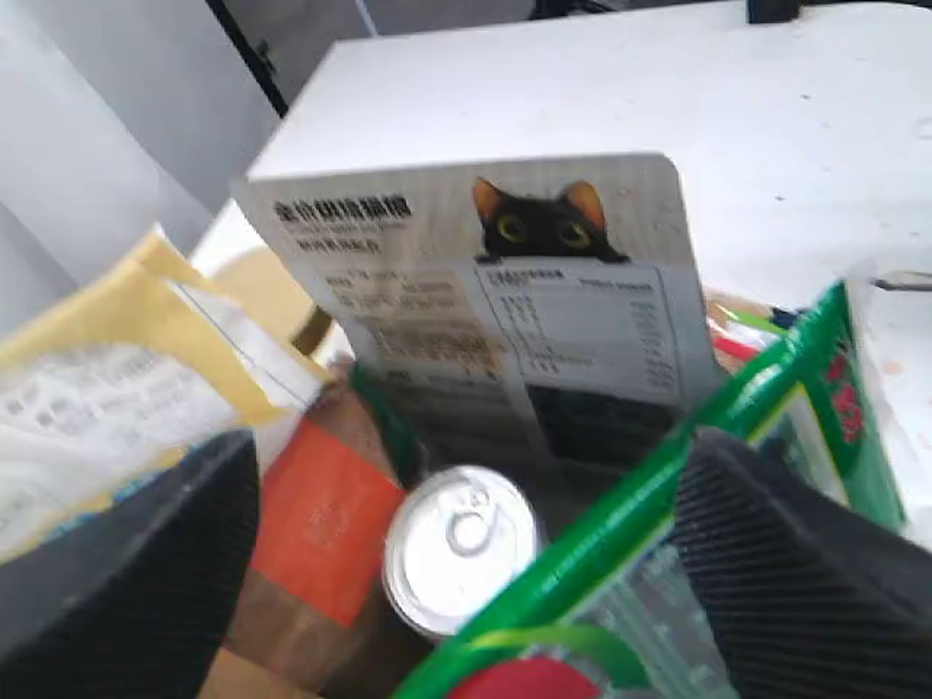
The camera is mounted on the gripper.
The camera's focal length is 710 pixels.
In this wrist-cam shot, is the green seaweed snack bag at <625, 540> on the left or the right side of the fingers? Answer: Right
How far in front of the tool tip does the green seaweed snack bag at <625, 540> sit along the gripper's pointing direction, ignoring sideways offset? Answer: About 11.9 centimeters
